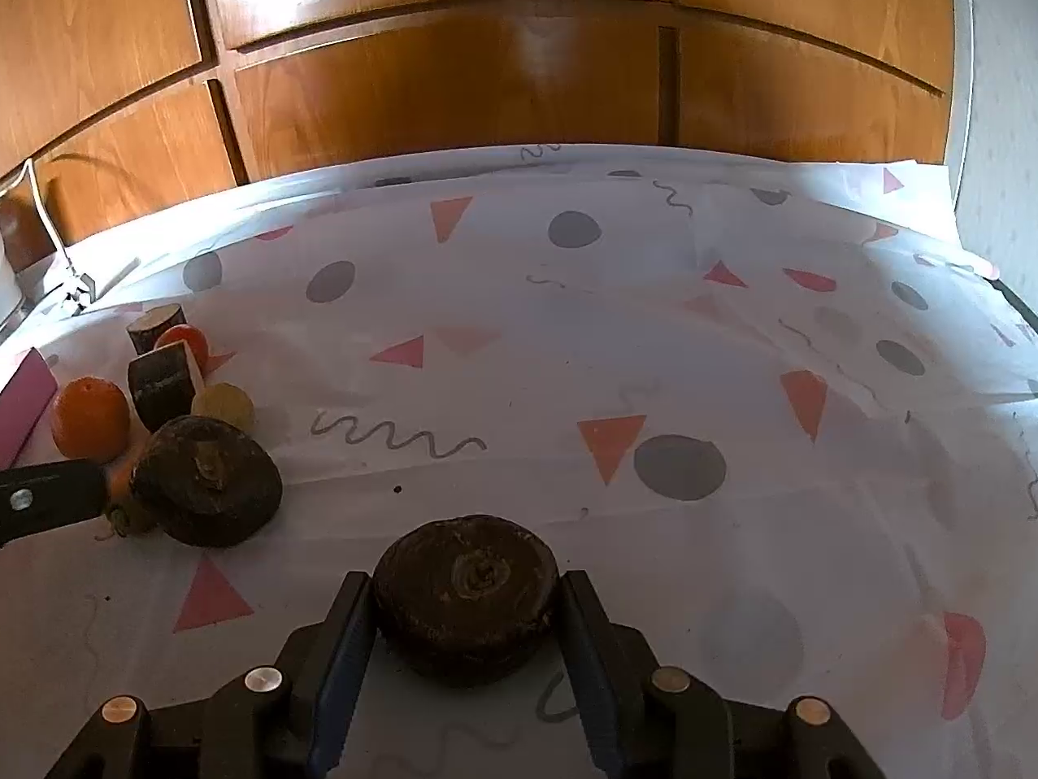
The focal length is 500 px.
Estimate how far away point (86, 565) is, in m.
0.14
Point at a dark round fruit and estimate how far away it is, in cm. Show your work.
Pixel: (464, 589)
Endpoints: (379, 617), (553, 585)
Apparent size = √((553 - 379)² + (617 - 585)²) = 177 px
Real size ≈ 3.9 cm
Depth = focal length · real size / apparent size = 500 · 3.9 / 177 = 11.0 cm
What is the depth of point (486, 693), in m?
0.11
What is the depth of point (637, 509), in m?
0.14
